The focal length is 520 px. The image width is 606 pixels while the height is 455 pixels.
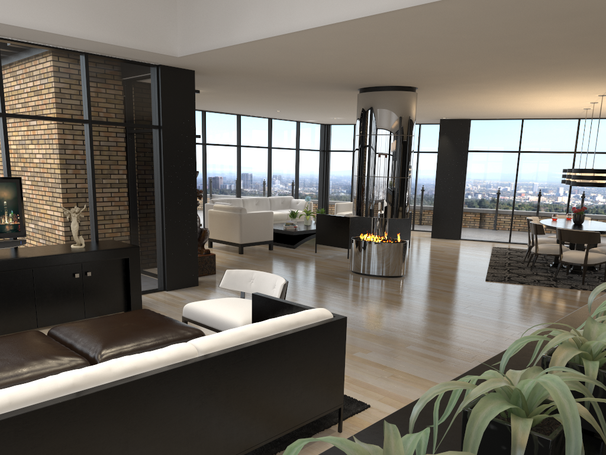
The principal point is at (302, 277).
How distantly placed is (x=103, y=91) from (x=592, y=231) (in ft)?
23.0

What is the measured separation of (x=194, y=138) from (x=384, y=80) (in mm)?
2605

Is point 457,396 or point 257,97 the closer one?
point 457,396

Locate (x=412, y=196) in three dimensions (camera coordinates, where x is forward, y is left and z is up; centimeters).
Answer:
(1375, -287, 214)

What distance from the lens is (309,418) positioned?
9.84ft

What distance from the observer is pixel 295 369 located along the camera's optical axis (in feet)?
9.31

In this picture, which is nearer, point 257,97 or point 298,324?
point 298,324

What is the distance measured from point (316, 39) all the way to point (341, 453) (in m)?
4.46

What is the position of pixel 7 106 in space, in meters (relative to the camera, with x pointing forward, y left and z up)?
(5.14, 2.91, 1.68)

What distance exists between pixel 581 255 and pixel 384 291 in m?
3.15

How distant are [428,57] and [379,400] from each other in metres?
3.63

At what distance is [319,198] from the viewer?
14.5 m

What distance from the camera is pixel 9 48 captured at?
5.08m

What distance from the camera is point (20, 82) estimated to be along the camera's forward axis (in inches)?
204

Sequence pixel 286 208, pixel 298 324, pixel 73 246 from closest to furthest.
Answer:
pixel 298 324
pixel 73 246
pixel 286 208

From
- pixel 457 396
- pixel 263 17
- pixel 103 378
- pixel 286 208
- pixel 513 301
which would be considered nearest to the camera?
pixel 457 396

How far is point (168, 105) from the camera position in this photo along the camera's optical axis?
6.29 meters

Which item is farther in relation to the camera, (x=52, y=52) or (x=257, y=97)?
(x=257, y=97)

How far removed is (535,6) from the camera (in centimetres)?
363

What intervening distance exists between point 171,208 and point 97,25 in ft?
7.26

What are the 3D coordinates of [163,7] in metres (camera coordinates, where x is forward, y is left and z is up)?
(5.46, 1.46, 2.81)

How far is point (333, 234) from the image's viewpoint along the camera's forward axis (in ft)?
31.4

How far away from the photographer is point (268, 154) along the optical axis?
42.4ft
